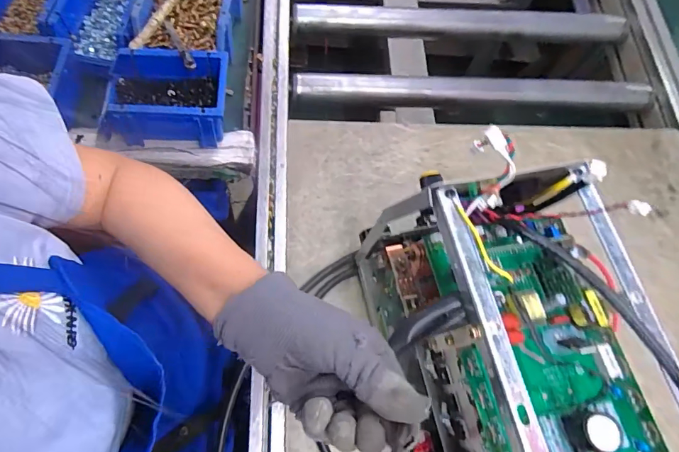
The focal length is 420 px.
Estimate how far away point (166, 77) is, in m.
0.50
